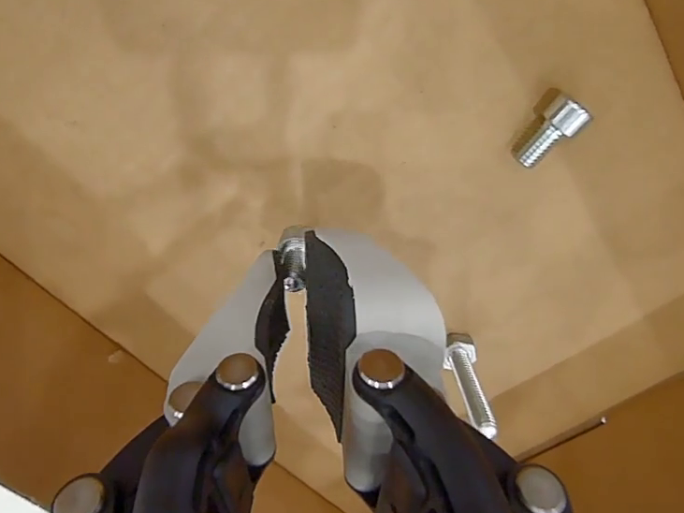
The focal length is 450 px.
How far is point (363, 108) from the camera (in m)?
0.129
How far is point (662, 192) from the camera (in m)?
0.141
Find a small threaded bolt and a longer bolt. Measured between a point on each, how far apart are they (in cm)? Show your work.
Small threaded bolt: pixel (564, 118), depth ≈ 12.0 cm
Longer bolt: pixel (459, 348), depth ≈ 16.5 cm
Offset in the image plane ≈ 7.3 cm
Depth offset = 16.5 - 12.0 = 4.5 cm
Total distance = √(offset in the image plane² + depth offset²) = √(7.3² + 4.5²) = 8.6 cm
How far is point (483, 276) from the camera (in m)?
0.156
